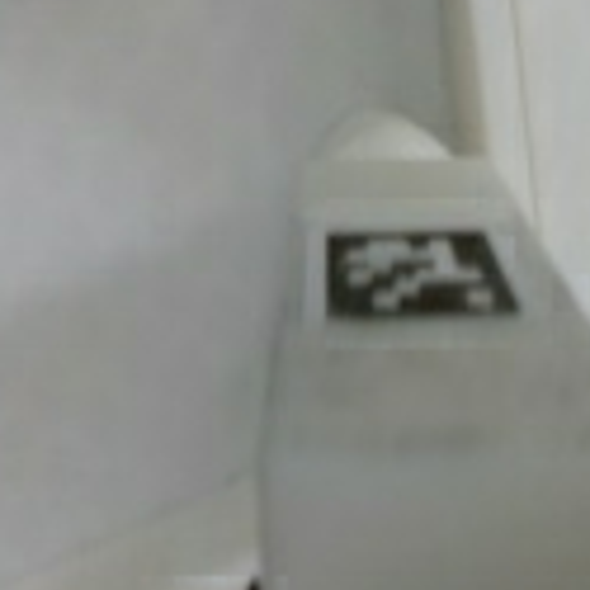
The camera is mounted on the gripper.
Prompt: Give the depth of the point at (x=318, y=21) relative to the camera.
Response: ~0.146 m

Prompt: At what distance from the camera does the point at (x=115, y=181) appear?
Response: ~0.150 m

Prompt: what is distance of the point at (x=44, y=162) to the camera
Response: ~0.150 m

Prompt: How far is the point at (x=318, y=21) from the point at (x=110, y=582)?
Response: ~0.072 m

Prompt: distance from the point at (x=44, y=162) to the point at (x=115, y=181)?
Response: ~0.013 m

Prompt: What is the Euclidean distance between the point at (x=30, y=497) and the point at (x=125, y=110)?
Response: ~0.048 m

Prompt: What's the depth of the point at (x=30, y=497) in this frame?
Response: ~0.158 m

